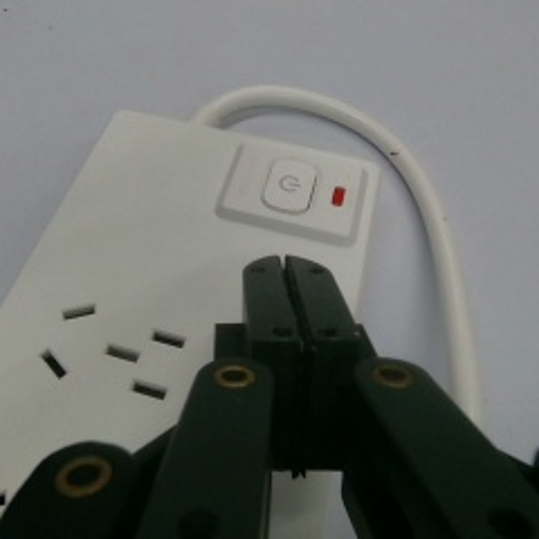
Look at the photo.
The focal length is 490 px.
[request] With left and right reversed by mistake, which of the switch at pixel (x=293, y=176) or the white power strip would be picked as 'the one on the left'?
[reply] The switch
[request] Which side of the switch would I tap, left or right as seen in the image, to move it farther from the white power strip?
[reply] Left
